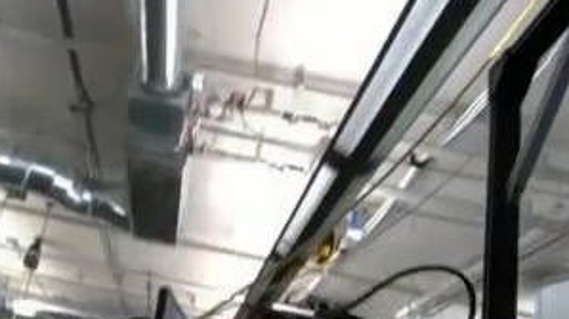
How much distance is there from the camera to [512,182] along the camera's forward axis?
1.042 m

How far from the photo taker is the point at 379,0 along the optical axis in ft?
8.701

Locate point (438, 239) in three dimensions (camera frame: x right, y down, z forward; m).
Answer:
(0.968, 0.528, 4.165)

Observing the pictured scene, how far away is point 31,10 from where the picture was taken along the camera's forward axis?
2.813 m

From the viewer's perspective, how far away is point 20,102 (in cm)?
342.0

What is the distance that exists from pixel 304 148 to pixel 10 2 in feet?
5.608

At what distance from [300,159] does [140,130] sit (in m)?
0.935

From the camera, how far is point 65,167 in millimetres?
3867

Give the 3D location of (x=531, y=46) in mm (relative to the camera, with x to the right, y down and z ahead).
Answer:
(399, -180, 1131)

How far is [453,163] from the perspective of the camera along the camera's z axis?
3.575 meters

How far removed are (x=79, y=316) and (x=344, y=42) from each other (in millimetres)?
3689

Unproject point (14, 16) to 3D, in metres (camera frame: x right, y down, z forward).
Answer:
(-1.280, -0.685, 2.855)

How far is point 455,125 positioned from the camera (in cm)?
330.0

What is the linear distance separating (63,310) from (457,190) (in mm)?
3483

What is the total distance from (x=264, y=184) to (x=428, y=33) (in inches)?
79.55

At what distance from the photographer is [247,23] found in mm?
2817

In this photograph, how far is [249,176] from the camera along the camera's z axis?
3789mm
